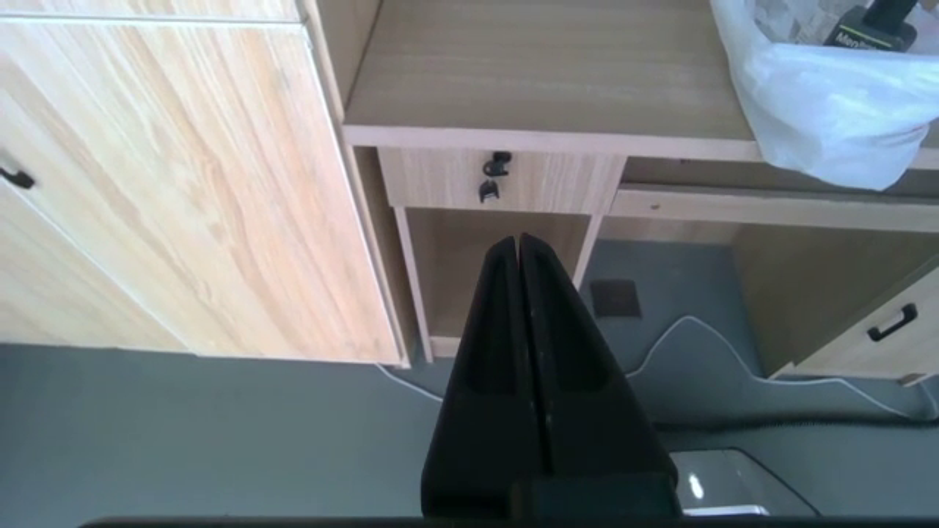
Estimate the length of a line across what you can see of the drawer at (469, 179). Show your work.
Actual span ≈ 28.7 cm
Endpoints: (385, 176), (617, 185)
Span in the image = √((617 − 385)² + (185 − 176)²) = 232 px
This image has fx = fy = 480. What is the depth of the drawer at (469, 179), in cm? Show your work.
Distance from the camera = focal length × actual span ÷ span in the image = 480 × 28.7 ÷ 232 = 59.4 cm
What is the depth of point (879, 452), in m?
1.013
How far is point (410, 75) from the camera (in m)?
0.561
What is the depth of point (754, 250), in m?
1.178
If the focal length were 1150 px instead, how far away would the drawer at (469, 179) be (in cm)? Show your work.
Distance from the camera = focal length × actual span ÷ span in the image = 1150 × 28.7 ÷ 232 = 142.3 cm
